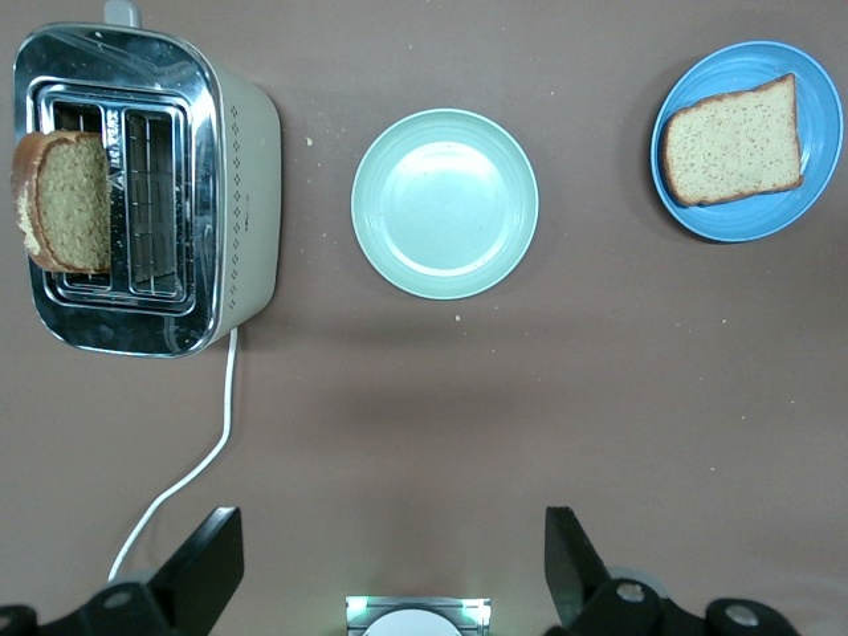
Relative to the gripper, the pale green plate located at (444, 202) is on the right.
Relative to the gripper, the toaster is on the left.
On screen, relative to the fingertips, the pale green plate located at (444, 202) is higher.
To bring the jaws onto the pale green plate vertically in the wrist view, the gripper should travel 6 inches up.
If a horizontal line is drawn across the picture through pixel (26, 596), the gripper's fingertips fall above it.
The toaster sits 17 inches from the camera.
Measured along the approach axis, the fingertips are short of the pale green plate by 16 inches.
